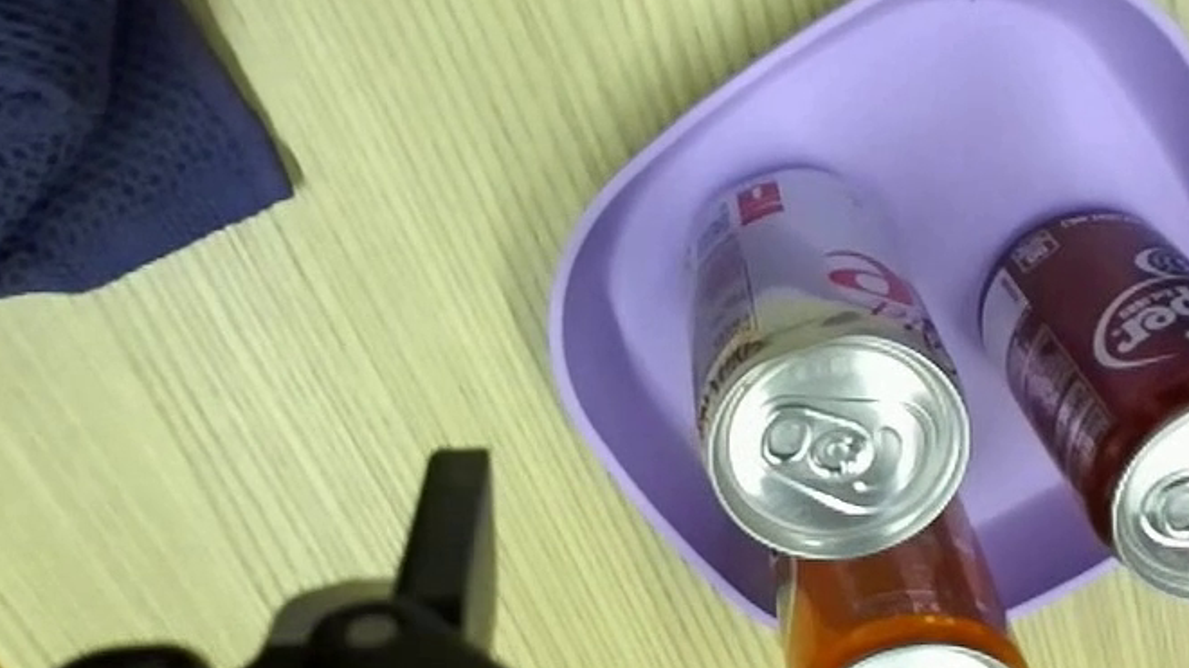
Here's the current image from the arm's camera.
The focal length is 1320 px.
To push the purple plate at x=1000, y=92 off the nearer of the photo's left and right edges, which side of it do I poke, right or left?
(a) left
(b) right
a
For the red can at x=1144, y=371 to have a smaller x coordinate than the silver can at x=833, y=425, which way must the x-axis increase across the image: right or left?
(a) left
(b) right
a
To keep a napkin apart from the red can at x=1144, y=371, which side of the photo, left or right, should it be placed on?
(a) left
(b) right
a
A card covers exactly one half of the image, right or left. Which half must it be if the silver can at x=833, y=425 is hidden?
(a) right
(b) left
a
